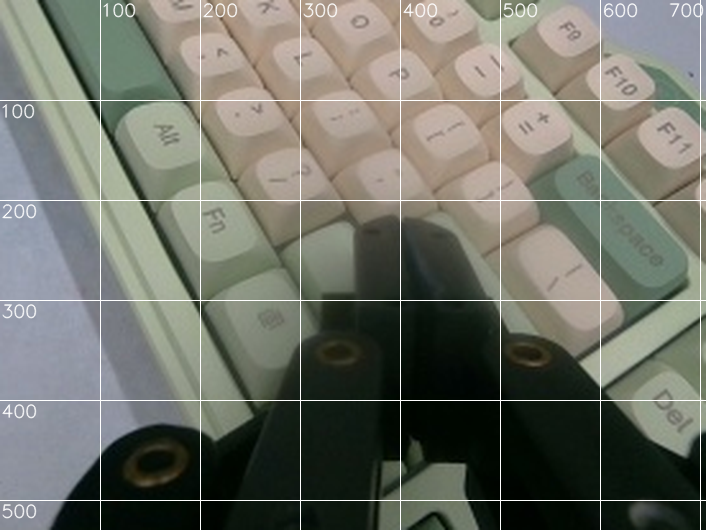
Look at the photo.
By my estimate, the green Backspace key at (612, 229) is 11.8 centimeters from the camera.
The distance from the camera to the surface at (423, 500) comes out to 9.0 centimeters.
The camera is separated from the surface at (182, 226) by 10.8 centimeters.
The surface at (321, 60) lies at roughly 13.2 centimeters from the camera.
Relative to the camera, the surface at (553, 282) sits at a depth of 11.3 centimeters.
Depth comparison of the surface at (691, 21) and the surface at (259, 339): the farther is the surface at (691, 21).
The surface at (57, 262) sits 13.0 centimeters from the camera.
